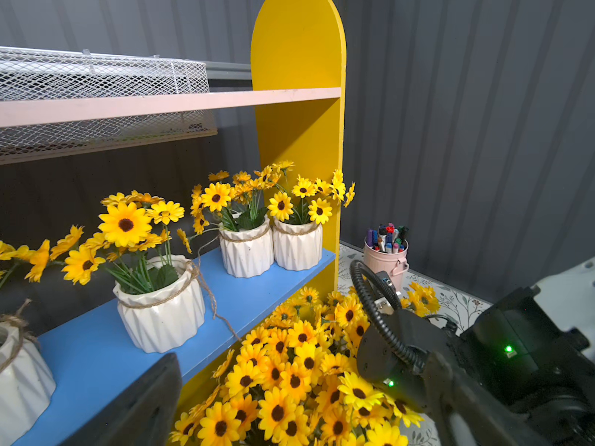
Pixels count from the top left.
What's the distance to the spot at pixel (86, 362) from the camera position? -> 30.0 centimetres.
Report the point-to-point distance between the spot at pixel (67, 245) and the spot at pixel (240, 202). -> 26.6 centimetres.
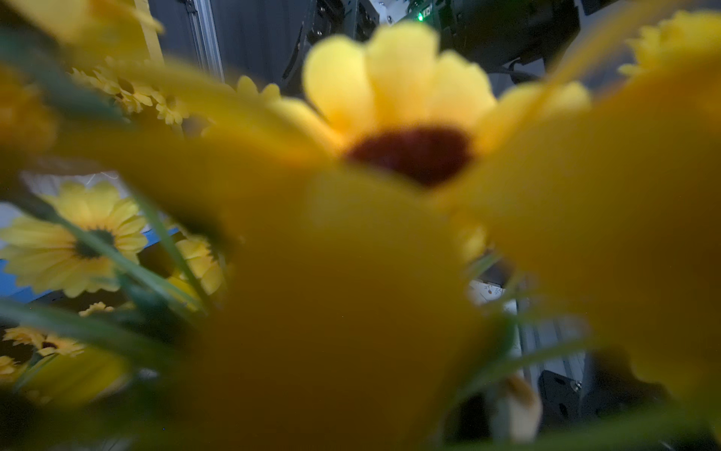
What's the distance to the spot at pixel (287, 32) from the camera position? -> 49.4 centimetres.
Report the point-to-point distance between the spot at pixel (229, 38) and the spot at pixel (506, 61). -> 61.0 centimetres.
